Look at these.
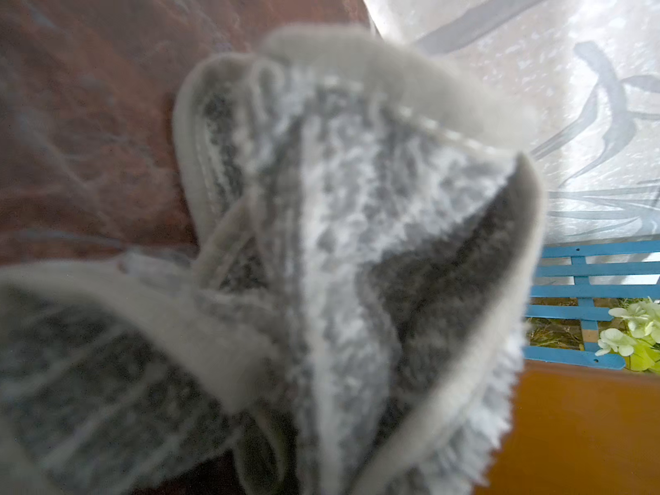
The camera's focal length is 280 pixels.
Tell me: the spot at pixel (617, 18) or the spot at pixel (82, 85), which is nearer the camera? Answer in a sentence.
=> The spot at pixel (82, 85) is closer to the camera.
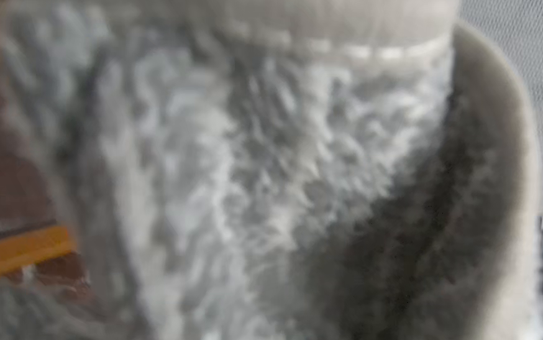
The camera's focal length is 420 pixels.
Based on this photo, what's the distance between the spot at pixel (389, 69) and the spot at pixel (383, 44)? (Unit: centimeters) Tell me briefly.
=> About 0.3 cm apart.
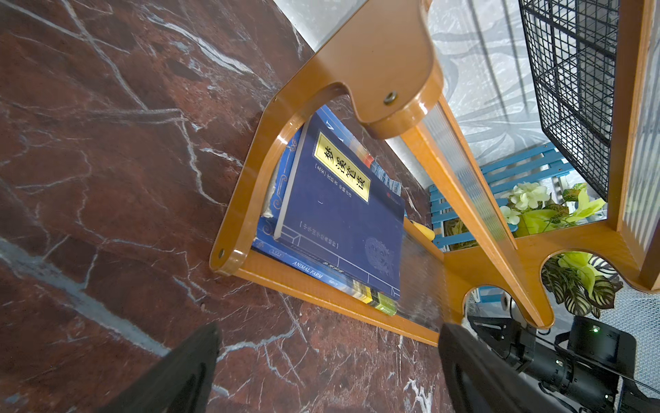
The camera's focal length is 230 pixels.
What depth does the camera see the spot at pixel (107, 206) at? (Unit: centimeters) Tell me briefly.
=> 13.9 cm, roughly.
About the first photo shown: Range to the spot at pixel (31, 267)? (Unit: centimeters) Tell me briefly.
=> Around 5.7 cm.
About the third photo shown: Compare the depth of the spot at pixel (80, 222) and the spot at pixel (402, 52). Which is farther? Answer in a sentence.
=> The spot at pixel (80, 222) is the farther one.
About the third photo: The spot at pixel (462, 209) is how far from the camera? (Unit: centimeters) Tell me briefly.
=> 14.7 cm.
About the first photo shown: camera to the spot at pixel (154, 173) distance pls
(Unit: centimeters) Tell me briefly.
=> Maybe 7.5 cm.
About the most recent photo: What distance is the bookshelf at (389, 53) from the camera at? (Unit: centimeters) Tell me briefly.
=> Maybe 11.5 cm.
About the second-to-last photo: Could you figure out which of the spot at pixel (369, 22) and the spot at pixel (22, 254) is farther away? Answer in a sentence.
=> The spot at pixel (22, 254) lies farther out.
